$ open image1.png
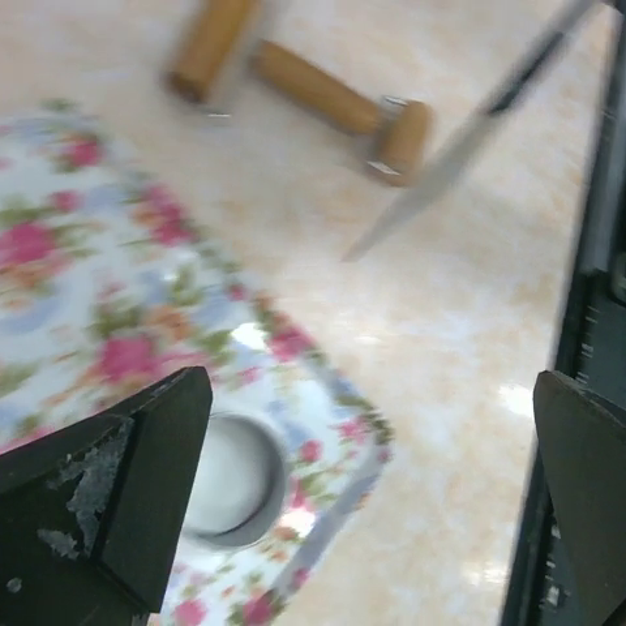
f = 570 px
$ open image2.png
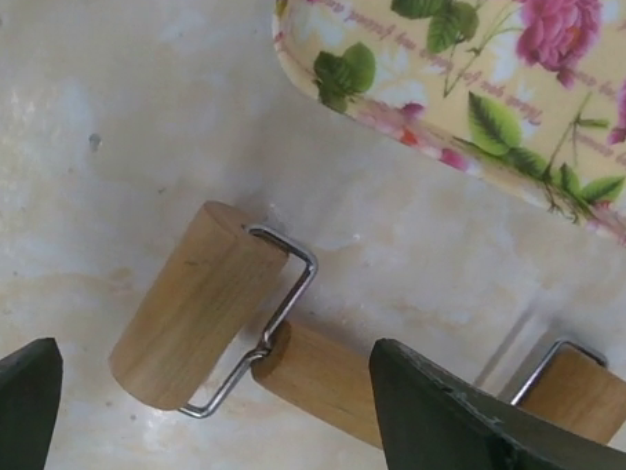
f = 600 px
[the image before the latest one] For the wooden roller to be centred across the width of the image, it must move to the right.
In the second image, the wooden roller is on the left.
